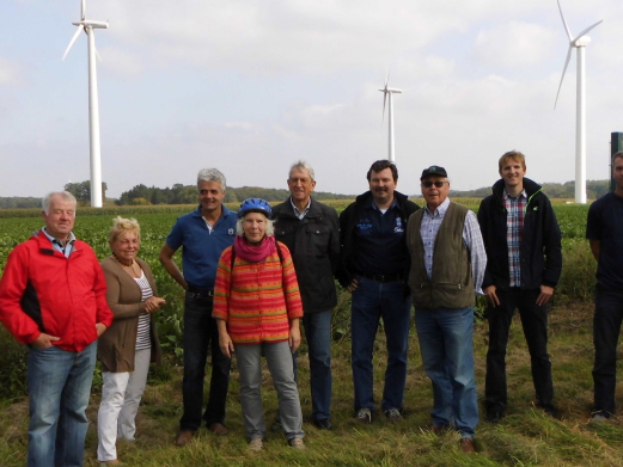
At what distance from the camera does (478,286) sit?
5.46m

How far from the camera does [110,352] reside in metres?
5.21

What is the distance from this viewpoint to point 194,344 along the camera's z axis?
5.67 meters

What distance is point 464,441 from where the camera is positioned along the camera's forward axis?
16.6 feet

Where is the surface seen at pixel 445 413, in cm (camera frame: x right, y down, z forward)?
(98, 132, 551)

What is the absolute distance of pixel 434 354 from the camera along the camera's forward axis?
5.54m

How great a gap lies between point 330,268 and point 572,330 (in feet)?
15.2

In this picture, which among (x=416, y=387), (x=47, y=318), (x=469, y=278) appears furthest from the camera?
(x=416, y=387)

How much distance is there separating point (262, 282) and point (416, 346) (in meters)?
3.73

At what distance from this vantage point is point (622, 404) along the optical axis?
19.2ft

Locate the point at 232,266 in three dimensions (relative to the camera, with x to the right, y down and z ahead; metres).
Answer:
(-0.54, 0.23, 5.26)

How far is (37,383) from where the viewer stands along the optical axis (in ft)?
15.2

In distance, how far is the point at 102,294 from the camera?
4.94 m

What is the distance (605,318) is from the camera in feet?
18.5

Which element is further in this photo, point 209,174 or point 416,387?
point 416,387

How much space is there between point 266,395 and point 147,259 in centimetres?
638

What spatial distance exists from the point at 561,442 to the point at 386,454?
3.93ft

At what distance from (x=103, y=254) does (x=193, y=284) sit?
1195cm

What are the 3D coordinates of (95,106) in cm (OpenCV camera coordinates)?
(-1212, -709, 4372)

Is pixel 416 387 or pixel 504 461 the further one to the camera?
pixel 416 387

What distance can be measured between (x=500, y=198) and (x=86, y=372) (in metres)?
3.20

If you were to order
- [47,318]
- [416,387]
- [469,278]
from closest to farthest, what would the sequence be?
[47,318] → [469,278] → [416,387]

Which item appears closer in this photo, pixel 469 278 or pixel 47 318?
pixel 47 318
